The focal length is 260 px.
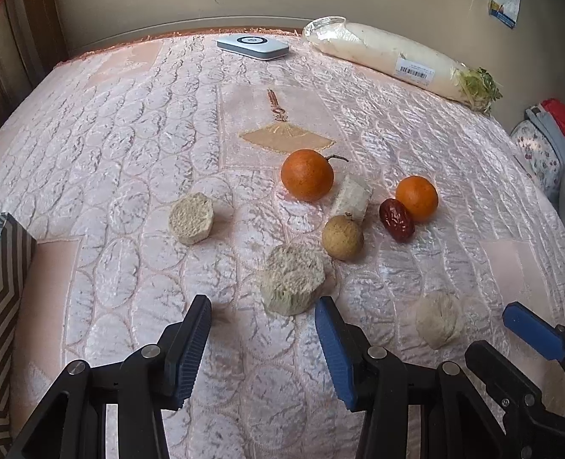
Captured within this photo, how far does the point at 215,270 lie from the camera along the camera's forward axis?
134 millimetres

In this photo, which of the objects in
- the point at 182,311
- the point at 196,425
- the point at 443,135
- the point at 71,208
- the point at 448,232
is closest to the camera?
the point at 196,425

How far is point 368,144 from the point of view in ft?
0.70

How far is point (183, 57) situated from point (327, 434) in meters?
0.42

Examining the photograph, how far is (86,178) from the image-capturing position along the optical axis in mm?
157

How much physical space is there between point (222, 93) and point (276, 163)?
4.58 inches

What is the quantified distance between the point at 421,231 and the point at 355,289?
7.4 cm

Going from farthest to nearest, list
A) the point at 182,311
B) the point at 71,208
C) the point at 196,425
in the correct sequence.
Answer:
the point at 71,208, the point at 182,311, the point at 196,425

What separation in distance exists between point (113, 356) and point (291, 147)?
0.18 meters

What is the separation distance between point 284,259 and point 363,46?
1.082 feet

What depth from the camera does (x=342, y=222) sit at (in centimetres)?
13.8

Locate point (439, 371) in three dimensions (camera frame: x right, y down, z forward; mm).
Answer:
(53, 45, 65)

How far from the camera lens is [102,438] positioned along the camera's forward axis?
1.71 inches

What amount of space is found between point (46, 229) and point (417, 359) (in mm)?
256

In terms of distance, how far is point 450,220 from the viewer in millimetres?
180

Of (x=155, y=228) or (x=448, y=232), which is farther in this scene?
(x=448, y=232)

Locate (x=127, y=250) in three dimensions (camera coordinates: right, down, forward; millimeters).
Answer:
(-90, 12, 133)

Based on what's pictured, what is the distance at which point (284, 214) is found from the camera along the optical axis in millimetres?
160

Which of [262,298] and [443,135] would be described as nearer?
[262,298]

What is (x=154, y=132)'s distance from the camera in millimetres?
190

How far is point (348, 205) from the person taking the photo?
14.6 centimetres

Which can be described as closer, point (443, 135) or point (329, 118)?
point (329, 118)

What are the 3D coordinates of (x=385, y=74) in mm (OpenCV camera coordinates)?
(158, -233, 322)
